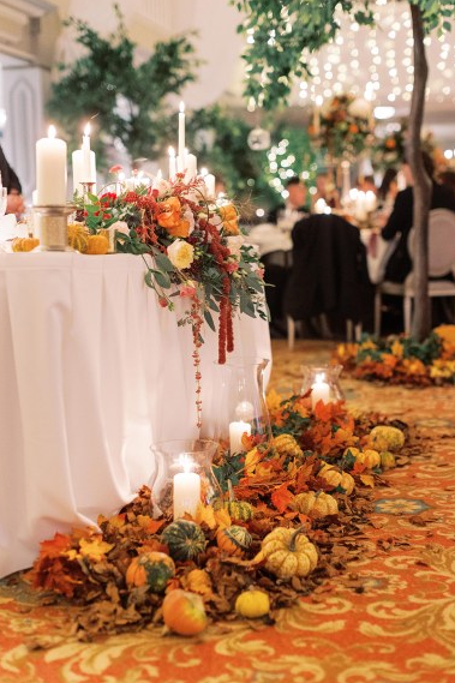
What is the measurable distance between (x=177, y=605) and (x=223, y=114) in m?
12.5

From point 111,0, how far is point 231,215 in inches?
231

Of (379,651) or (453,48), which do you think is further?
(453,48)

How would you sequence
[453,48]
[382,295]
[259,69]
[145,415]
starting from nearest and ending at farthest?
1. [145,415]
2. [259,69]
3. [382,295]
4. [453,48]

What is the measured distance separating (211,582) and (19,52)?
6.53 m

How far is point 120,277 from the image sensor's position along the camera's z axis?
255cm

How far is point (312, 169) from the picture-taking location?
15295 mm

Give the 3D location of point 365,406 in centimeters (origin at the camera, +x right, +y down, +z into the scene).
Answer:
(74, 35, 467)

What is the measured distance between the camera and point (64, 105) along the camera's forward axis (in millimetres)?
7764

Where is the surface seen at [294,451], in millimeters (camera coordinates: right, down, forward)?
(243, 400, 3140)

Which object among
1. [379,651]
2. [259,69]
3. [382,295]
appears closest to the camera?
[379,651]

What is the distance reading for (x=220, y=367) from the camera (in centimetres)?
326

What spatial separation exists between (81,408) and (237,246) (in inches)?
37.2

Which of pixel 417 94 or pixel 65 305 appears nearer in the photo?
pixel 65 305

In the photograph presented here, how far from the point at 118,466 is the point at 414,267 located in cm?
367

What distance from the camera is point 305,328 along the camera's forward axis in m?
7.63

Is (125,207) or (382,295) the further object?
(382,295)

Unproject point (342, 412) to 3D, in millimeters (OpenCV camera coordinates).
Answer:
(505, 311, 3802)

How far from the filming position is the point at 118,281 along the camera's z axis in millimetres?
2536

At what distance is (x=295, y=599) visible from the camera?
7.04ft

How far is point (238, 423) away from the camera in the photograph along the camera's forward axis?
3133 millimetres

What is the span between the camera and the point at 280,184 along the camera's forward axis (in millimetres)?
14878

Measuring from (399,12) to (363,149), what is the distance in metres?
5.06
